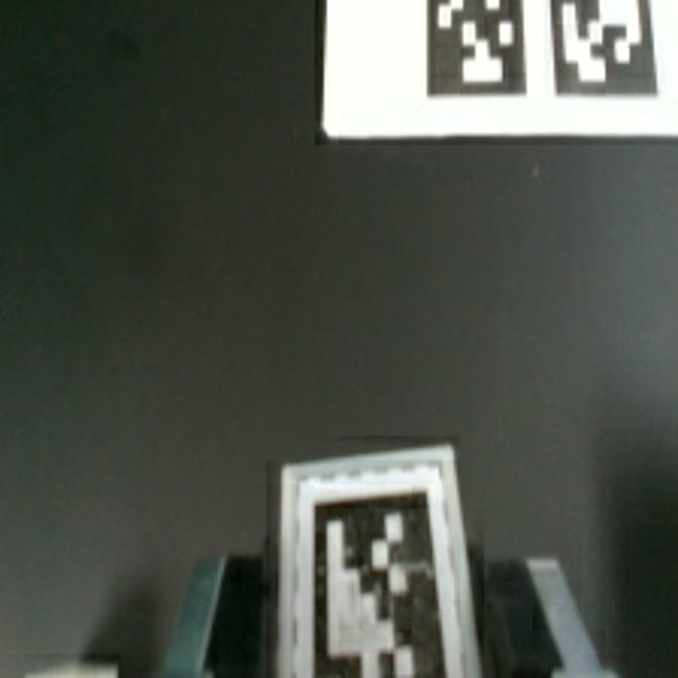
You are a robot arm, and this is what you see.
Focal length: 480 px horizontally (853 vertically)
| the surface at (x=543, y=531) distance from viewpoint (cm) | 20.2 |
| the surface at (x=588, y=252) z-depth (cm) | 21.9 |
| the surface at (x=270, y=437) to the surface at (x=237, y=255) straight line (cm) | 5.4 |
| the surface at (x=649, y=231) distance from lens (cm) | 21.8 |
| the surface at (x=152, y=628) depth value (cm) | 20.8 |
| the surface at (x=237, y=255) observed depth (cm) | 23.3 |
